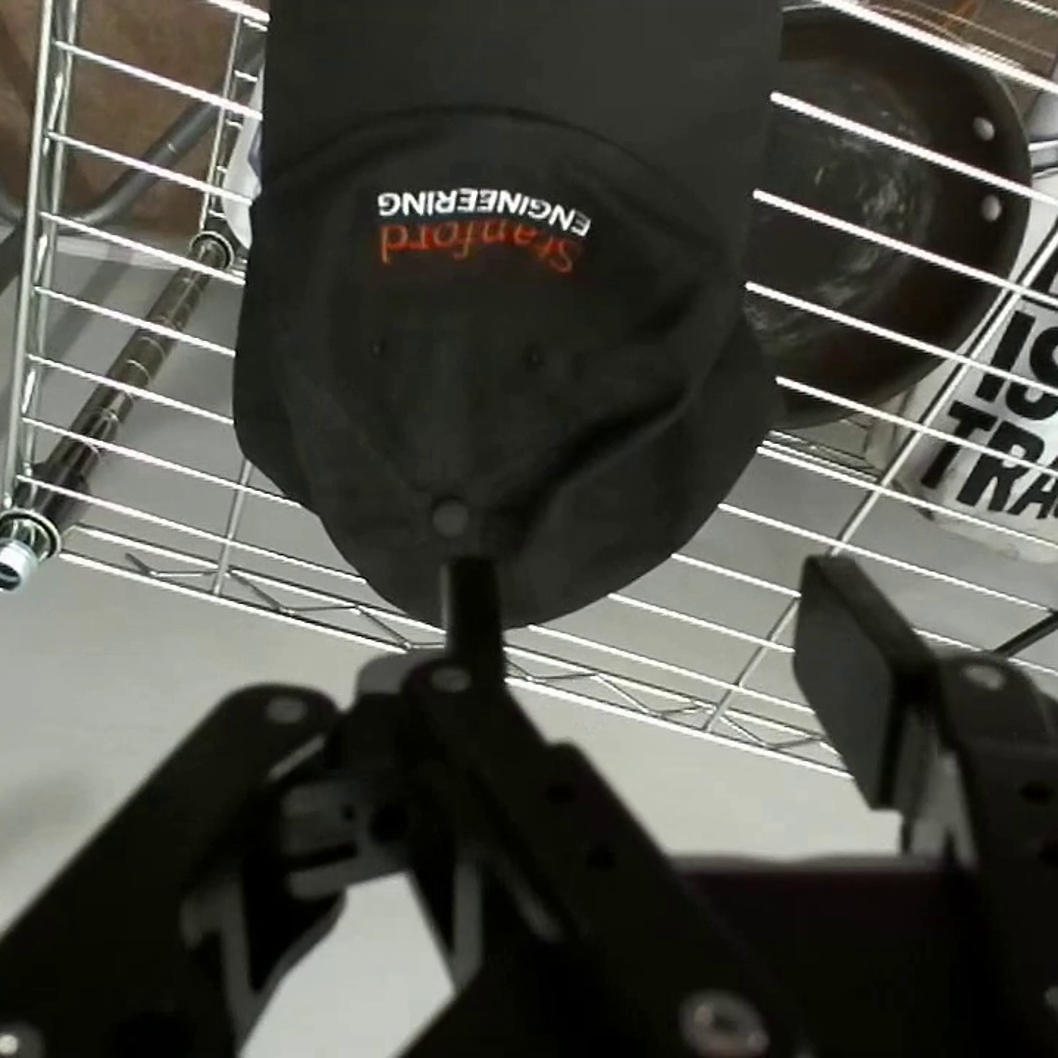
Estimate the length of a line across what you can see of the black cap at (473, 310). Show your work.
Physical span: about 16.6 cm
Endpoints: (243, 310), (740, 312)
Apparent span = sqrt((740 - 243)^2 + (312 - 310)^2) = 497 px
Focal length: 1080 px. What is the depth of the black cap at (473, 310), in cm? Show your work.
Distance = focal length * physical span / apparent span = 1080 * 16.6 / 497 = 36.1 cm
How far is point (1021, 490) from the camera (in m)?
0.71
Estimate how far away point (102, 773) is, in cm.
76.3
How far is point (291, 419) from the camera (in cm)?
37.2
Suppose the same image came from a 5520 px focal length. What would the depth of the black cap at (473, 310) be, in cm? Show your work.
Distance = focal length * physical span / apparent span = 5520 * 16.6 / 497 = 184.4 cm
